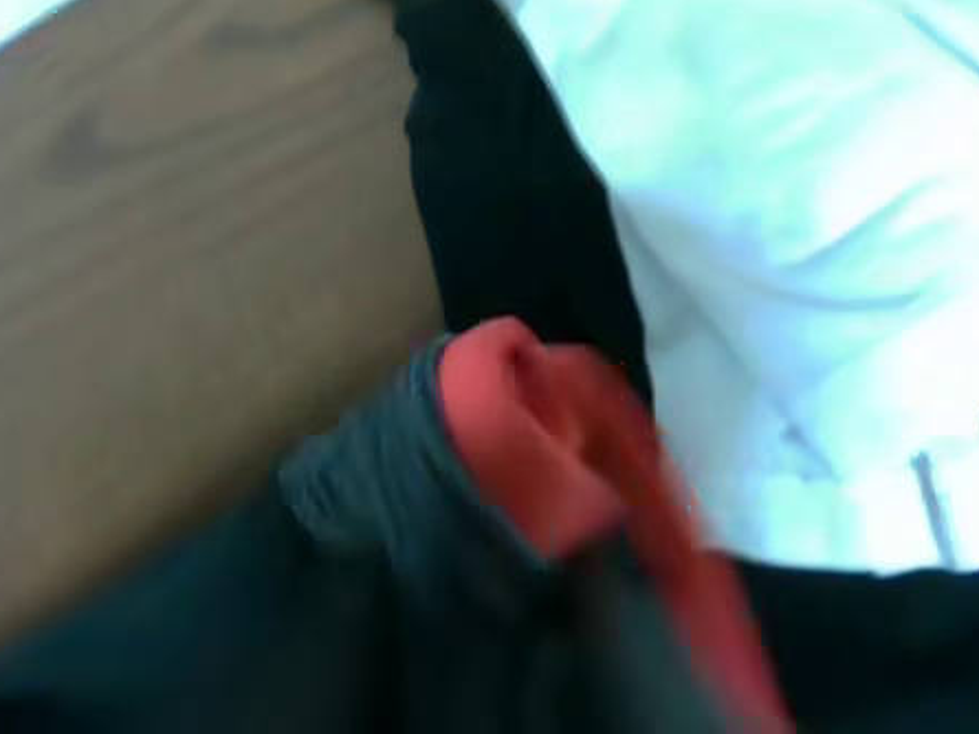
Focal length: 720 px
To line up with the black cloth at (927, 653), the gripper must shift right.
Counting only the direction the gripper points, the black cloth at (927, 653) is ahead of the jaw tips by four centimetres.
In the gripper's own frame, the black cloth at (927, 653)'s up/down displacement from the approach line is five centimetres down.
